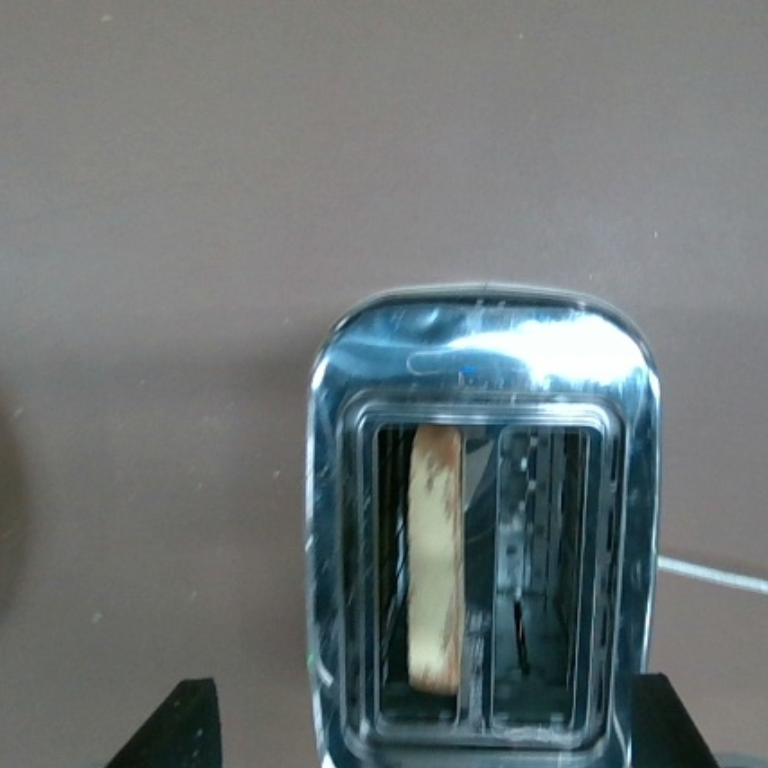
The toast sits 0.122 m from the gripper's fingertips.
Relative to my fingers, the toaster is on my right.
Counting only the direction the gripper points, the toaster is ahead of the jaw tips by 0.141 m.
